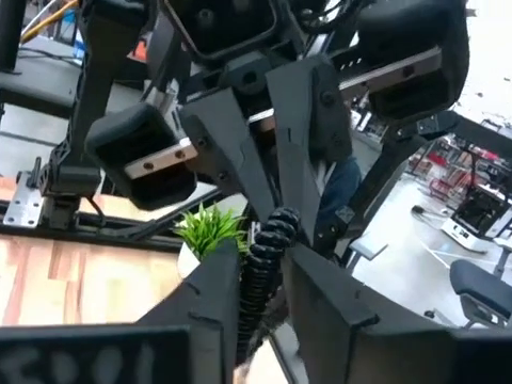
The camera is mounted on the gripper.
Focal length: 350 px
What's the left-right and up-down distance between where the gripper is pointing and the black coil seen at (273, 239)?
=> Right: 0.1 cm; up: 0.8 cm
